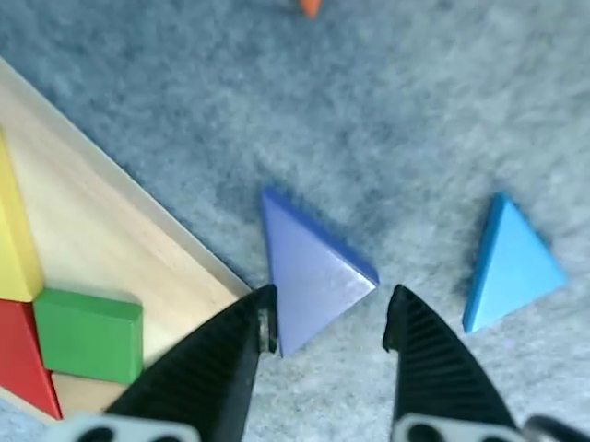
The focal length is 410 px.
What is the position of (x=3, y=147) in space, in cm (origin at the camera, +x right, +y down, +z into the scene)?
(-8.7, -2.1, 11.9)

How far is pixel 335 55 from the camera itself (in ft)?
0.345

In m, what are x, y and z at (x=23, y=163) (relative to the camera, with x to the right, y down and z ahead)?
(-0.083, -0.017, 0.123)

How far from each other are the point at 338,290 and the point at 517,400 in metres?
0.094

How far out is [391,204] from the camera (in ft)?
0.411

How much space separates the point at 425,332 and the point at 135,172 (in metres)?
0.094

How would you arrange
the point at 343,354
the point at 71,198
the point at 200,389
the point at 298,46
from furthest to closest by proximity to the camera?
the point at 343,354 → the point at 71,198 → the point at 298,46 → the point at 200,389

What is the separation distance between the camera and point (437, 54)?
4.08 inches

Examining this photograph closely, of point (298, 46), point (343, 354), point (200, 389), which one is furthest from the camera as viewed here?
point (343, 354)

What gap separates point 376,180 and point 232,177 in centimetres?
4.3

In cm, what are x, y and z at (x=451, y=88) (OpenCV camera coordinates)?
(3.7, -3.4, 10.8)

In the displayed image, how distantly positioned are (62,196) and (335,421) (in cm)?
13.9

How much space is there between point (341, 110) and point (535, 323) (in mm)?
101

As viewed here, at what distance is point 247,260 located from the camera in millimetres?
139

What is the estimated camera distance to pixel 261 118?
0.375 ft

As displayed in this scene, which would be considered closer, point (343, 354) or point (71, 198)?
point (71, 198)

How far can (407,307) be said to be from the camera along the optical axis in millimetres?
112

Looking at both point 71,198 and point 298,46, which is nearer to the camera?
point 298,46

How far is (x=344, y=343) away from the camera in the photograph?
0.156 metres

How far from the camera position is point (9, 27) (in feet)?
0.348

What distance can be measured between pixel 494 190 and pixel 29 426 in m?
0.231

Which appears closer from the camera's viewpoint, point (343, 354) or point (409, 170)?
point (409, 170)

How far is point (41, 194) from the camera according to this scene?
129mm
